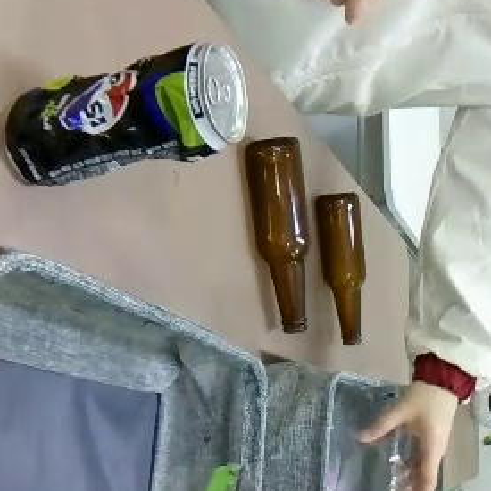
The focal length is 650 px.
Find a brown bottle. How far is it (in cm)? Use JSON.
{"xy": [274, 172], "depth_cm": 60.6}
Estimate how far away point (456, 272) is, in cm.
70.0
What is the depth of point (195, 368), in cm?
46.7
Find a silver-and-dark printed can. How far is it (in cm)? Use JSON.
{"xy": [175, 104], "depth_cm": 29.9}
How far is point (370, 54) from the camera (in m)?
0.697
